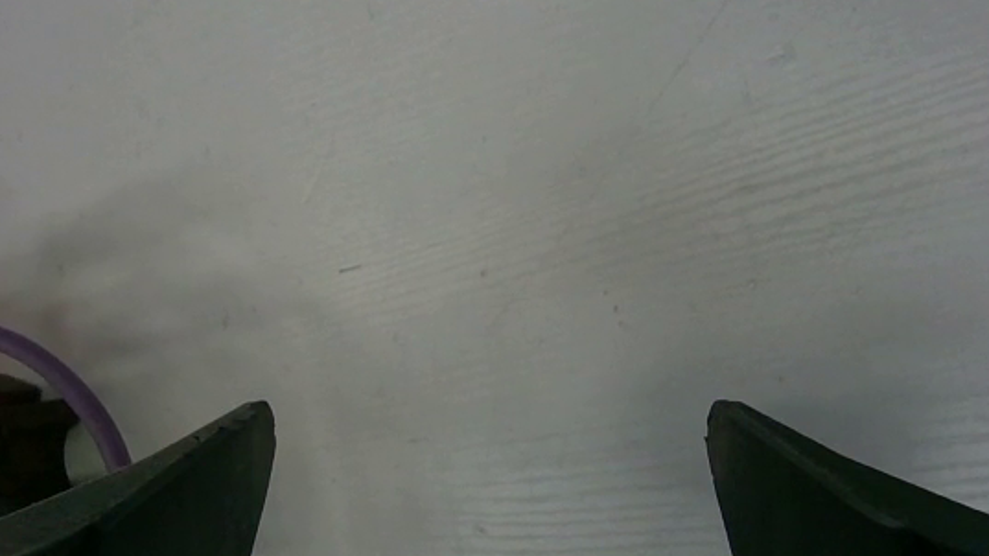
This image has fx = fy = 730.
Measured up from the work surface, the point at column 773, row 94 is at 0 inches.
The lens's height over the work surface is 8 inches.
